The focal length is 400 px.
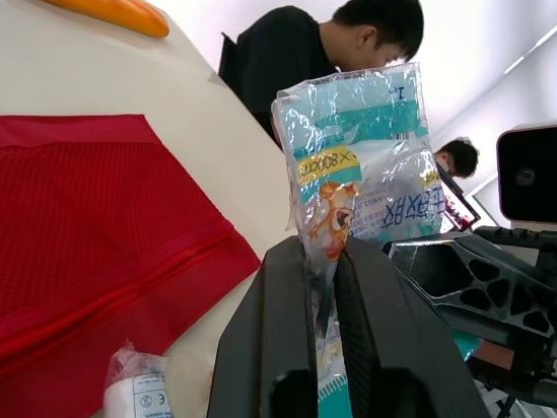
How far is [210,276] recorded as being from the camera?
284mm

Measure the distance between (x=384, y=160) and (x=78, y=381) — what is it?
15.1 cm

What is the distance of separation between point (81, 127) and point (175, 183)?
84 millimetres

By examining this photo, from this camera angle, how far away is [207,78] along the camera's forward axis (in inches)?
28.99

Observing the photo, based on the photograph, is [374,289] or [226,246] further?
[226,246]

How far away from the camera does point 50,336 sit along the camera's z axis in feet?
0.553

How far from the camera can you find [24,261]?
185 millimetres

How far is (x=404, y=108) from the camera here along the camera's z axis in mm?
108

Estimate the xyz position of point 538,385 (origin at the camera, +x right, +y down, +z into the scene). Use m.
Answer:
(0.079, 0.053, 0.119)

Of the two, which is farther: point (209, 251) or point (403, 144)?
point (209, 251)

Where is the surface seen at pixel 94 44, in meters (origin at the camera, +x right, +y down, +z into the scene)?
(-0.201, -0.181, 0.435)

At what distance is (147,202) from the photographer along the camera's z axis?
0.956ft

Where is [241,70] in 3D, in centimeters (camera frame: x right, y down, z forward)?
(-8.3, -31.8, 91.6)

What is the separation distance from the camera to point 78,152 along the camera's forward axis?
27.2cm

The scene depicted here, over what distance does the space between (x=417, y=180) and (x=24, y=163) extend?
0.729 feet

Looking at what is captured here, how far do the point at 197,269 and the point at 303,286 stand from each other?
0.718 ft

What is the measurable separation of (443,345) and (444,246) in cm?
5.8

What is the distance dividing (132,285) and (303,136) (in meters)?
0.166

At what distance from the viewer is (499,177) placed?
6.81 inches

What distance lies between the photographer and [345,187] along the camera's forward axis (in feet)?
0.305

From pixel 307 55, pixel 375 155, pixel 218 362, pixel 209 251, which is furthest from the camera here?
pixel 307 55

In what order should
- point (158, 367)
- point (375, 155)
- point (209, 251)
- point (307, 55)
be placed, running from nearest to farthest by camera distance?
point (375, 155) → point (158, 367) → point (209, 251) → point (307, 55)

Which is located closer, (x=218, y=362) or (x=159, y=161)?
(x=218, y=362)
